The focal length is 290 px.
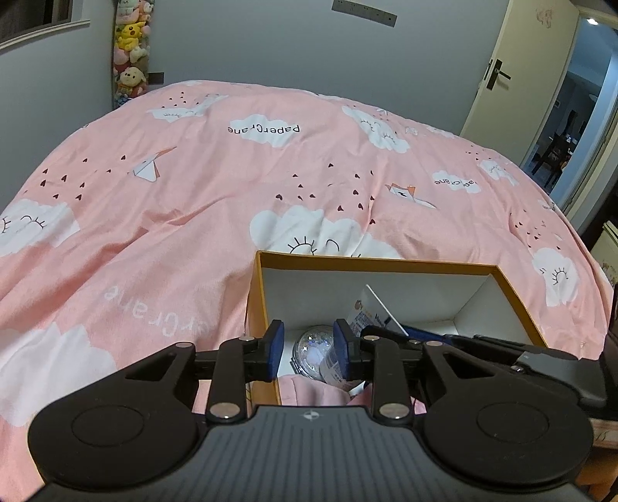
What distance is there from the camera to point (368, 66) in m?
1.587

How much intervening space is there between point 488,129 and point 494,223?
1811 mm

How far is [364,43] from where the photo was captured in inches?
58.09

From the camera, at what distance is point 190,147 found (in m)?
0.494

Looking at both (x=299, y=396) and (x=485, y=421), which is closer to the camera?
(x=485, y=421)

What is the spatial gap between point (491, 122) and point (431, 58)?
70.4 cm

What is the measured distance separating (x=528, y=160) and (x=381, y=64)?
64.57 inches

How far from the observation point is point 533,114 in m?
1.645

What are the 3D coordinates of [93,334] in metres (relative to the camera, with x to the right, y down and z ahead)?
(-0.183, 0.065, 0.187)

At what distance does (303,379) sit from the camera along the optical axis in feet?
0.635

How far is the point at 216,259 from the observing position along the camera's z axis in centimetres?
30.5

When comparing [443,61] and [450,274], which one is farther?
[443,61]

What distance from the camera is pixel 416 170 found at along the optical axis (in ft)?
2.246

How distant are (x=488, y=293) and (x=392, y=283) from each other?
0.155m

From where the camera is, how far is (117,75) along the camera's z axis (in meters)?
1.294

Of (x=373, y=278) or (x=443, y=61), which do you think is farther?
(x=443, y=61)

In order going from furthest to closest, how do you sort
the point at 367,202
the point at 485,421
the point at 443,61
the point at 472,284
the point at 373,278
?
1. the point at 443,61
2. the point at 367,202
3. the point at 472,284
4. the point at 373,278
5. the point at 485,421

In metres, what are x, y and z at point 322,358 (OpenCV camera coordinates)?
(0.013, 0.104, 0.285)

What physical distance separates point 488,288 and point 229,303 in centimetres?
31.4

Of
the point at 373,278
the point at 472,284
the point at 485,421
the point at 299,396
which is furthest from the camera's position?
the point at 472,284

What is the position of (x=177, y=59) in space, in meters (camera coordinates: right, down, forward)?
(-0.896, -1.338, 1.448)

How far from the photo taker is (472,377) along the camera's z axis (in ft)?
0.241

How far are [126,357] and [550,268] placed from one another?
2.393 feet
